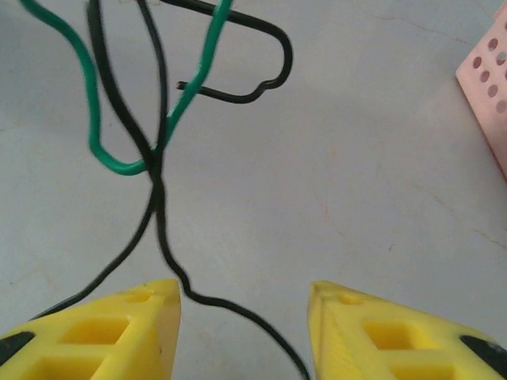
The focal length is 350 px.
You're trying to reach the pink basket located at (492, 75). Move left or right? Right
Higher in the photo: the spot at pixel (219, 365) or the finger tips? The finger tips
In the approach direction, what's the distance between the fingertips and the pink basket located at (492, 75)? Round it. 17 cm
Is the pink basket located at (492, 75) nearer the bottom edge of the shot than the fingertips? No
